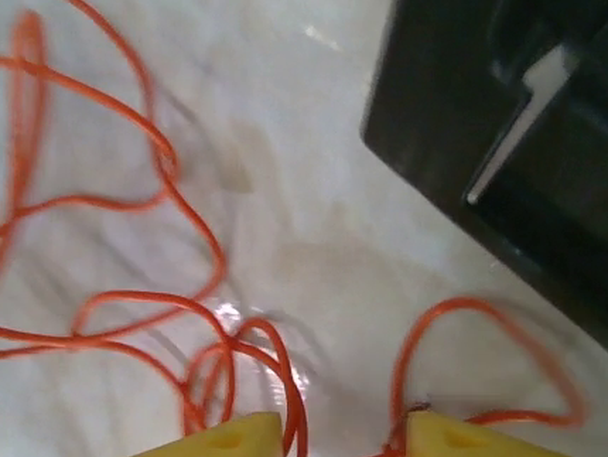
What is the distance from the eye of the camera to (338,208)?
0.099m

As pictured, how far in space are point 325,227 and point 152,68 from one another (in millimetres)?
47

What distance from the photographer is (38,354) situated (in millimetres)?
130

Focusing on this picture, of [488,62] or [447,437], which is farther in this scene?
[447,437]

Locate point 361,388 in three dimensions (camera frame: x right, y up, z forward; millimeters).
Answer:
(10, -29, 100)

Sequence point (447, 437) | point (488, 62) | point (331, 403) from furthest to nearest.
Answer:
point (331, 403) > point (447, 437) > point (488, 62)

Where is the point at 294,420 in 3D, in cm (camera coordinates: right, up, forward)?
(-0.2, -3.7, 10.6)

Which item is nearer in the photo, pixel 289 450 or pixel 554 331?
pixel 554 331

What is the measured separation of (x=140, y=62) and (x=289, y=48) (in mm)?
32

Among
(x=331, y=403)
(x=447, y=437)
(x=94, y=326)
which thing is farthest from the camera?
(x=94, y=326)

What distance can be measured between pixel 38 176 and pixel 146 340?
0.142 feet

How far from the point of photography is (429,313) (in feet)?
0.309

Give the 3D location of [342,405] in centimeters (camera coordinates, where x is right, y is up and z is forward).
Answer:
(0.7, -3.2, 10.2)

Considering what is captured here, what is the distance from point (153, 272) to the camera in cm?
11.6

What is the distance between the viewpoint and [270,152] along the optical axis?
0.338 ft

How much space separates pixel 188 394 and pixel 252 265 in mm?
31

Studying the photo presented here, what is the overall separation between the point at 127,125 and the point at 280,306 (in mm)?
48

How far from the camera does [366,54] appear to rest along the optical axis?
0.310ft

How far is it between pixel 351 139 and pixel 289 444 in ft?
0.193

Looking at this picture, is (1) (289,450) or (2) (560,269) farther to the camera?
(1) (289,450)

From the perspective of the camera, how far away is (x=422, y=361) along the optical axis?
9.5cm

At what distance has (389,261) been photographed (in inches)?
3.79

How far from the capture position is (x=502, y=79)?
0.048 m
